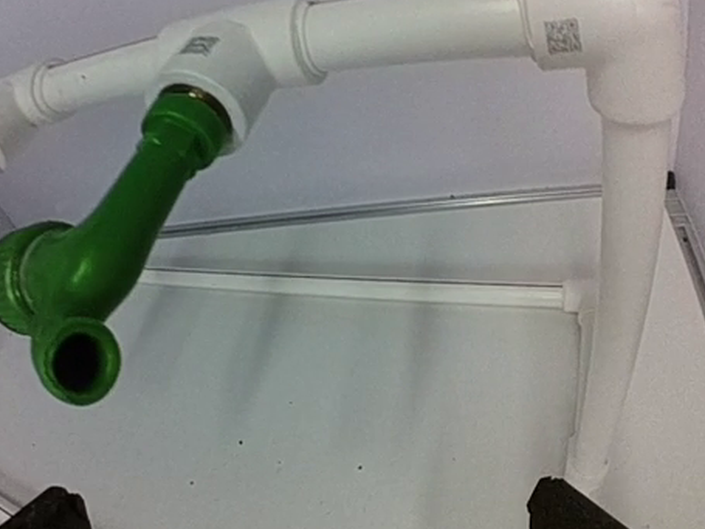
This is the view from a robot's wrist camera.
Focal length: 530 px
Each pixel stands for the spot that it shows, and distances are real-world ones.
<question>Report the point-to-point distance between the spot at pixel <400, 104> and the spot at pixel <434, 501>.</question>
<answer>44.8 centimetres.</answer>
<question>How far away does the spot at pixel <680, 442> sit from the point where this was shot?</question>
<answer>39.1 centimetres.</answer>
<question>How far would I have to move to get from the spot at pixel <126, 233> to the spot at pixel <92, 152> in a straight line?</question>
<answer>72.6 centimetres.</answer>
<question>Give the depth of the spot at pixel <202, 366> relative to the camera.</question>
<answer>59.2 centimetres.</answer>
